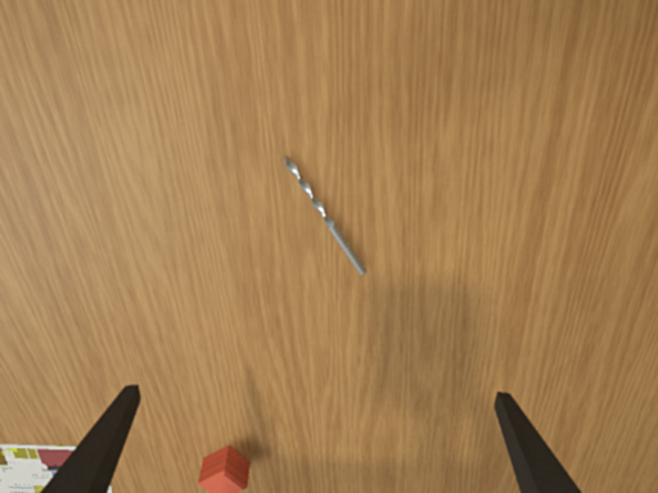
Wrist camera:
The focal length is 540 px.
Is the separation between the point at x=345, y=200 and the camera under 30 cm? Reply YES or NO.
YES.
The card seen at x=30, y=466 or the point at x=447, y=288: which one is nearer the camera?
The point at x=447, y=288.
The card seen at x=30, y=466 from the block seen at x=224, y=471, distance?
10.1 cm.
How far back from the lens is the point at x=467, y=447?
26.4 cm.
